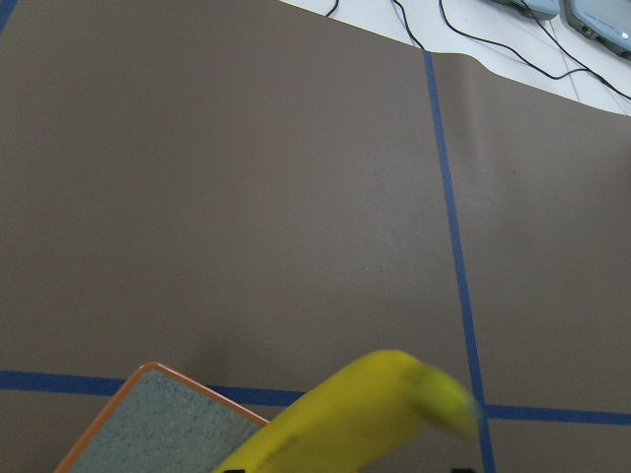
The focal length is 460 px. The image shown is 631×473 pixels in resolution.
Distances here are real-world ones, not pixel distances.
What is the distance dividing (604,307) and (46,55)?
54.9 cm

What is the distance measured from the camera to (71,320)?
0.922ft

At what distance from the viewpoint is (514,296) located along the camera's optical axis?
0.417 m

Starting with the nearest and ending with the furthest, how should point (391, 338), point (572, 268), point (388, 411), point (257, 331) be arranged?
point (388, 411), point (257, 331), point (391, 338), point (572, 268)

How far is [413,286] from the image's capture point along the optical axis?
382 mm

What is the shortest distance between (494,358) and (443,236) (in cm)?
11.2

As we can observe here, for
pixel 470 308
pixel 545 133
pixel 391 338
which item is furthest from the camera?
pixel 545 133

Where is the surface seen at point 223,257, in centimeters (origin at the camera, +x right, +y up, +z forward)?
(-6.7, -1.4, 33.4)

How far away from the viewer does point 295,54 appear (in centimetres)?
45.6

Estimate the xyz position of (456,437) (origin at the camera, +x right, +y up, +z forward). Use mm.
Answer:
(104, -147, 337)

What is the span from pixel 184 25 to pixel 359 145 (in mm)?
195

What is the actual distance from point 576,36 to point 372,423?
1.030m

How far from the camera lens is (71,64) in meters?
0.361

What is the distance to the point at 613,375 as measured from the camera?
41.7 centimetres

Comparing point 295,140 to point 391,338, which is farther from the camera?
point 295,140

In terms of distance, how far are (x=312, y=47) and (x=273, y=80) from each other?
7.0cm

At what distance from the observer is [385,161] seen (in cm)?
43.5

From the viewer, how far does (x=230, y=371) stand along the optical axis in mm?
301

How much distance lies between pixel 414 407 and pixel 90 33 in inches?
15.04

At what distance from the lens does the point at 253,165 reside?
14.94 inches

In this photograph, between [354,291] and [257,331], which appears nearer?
[257,331]

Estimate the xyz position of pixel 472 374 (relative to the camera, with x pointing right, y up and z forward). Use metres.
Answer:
(0.125, -0.109, 0.365)
